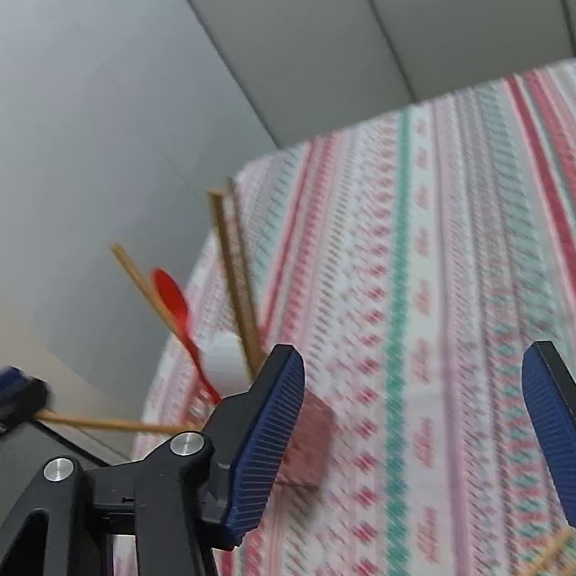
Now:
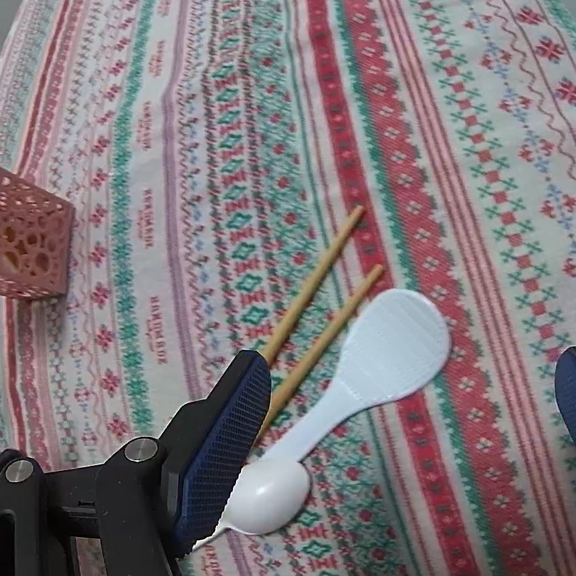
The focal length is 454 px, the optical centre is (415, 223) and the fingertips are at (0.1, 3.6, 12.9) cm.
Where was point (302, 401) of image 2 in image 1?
out of view
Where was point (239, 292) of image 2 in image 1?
[518, 513]
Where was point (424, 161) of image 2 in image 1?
out of view
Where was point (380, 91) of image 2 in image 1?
out of view
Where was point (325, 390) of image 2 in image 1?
out of view
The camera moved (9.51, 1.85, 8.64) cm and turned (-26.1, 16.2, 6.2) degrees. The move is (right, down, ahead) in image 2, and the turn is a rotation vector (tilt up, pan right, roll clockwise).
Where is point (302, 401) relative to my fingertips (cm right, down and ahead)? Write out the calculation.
Same point in image 1: out of view, so can't triangulate
Depth ≈ 20.7 cm
Right of the camera ≈ -5.6 cm
Down from the camera ≈ 8.8 cm
Offset = (right, down, depth) - fingertips = (-5.6, 8.8, 20.7) - (0.1, 3.6, 12.9) = (-5.7, 5.2, 7.8) cm
Between the fingers? no
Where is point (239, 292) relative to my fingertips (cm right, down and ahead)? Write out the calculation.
Same point in image 1: (518, 513)
Lens distortion: too large to triangulate
Depth ≈ 22.9 cm
Right of the camera ≈ -9.5 cm
Down from the camera ≈ 3.7 cm
Offset = (right, down, depth) - fingertips = (-9.5, 3.7, 22.9) - (0.1, 3.6, 12.9) = (-9.6, 0.1, 10.0) cm
Between the fingers? no
